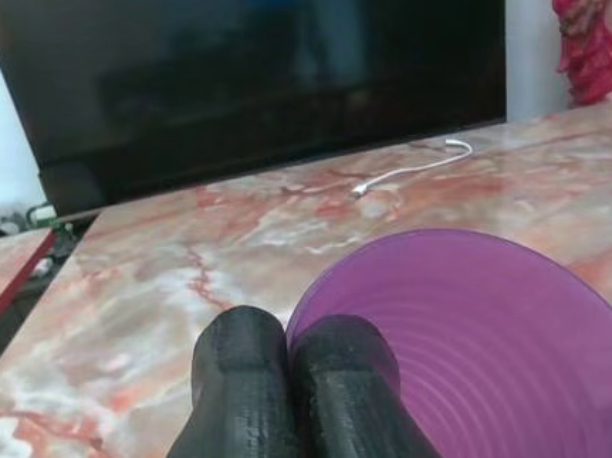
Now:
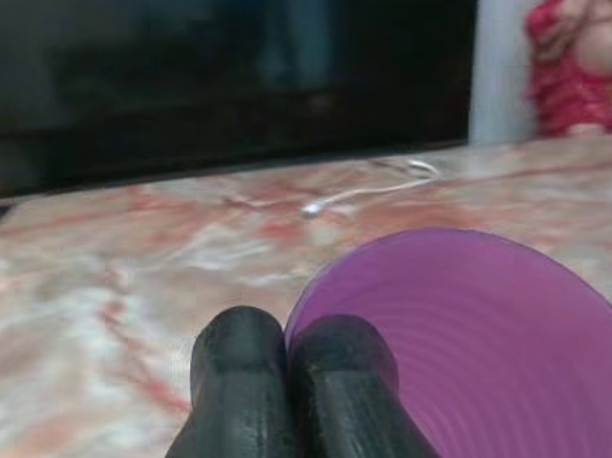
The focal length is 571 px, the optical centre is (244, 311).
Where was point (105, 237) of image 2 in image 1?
[183, 229]
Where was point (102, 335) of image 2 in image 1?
[198, 301]
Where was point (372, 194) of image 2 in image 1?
[413, 172]
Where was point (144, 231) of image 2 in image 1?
[216, 222]
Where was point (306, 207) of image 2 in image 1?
[354, 189]
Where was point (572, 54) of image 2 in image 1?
[603, 24]
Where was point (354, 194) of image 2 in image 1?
[397, 174]
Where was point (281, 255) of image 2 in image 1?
[337, 229]
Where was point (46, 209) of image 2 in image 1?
[126, 213]
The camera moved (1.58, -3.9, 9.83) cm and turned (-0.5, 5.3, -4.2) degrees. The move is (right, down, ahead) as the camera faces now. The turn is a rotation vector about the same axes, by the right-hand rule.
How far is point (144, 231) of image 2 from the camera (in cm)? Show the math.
Same point in image 1: (216, 222)
Lens distortion: small
Corrected for the turn = (216, 222) rotated by (0.5, -5.3, 4.2) degrees = (170, 212)
Disparity in x = 170 − 144 = 26 px
Pixels from centre = 170 − 244 = -74 px
Depth = (focal length × move right − pixels from centre × move ahead) / disparity = (571 × 1.58 − (-74) × 9.83) / 26 = (902.18 − (-727.42)) / 26 = 1629.6 / 26 = 62.7 cm
